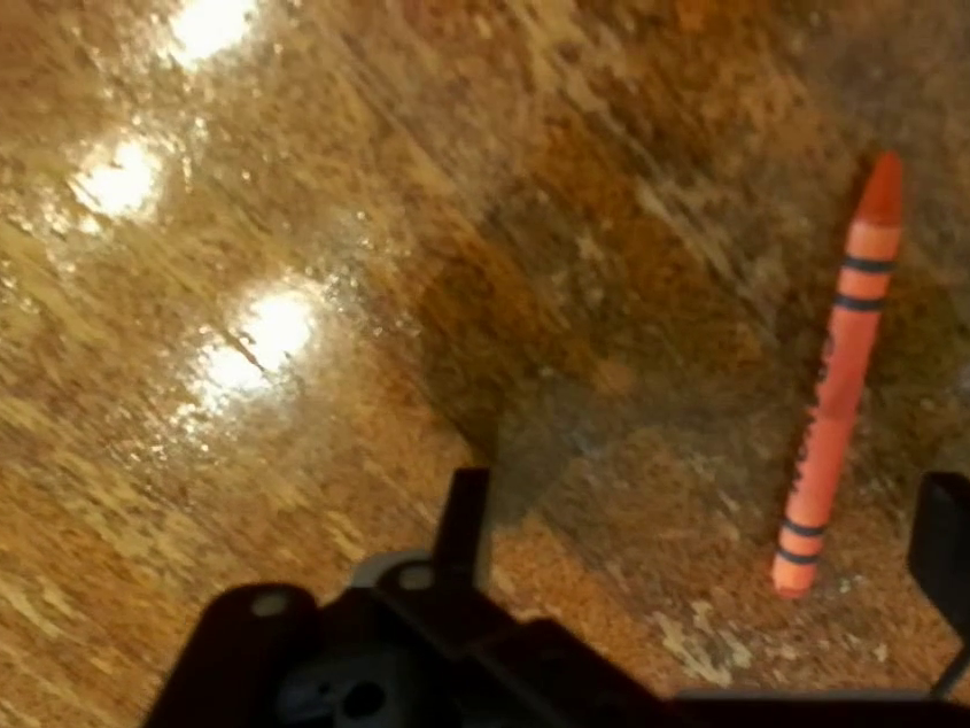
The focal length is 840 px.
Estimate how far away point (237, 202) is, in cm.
14.0
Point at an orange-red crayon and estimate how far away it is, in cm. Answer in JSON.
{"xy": [874, 233], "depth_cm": 13.5}
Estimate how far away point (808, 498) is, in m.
0.16
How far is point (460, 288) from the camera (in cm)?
14.6
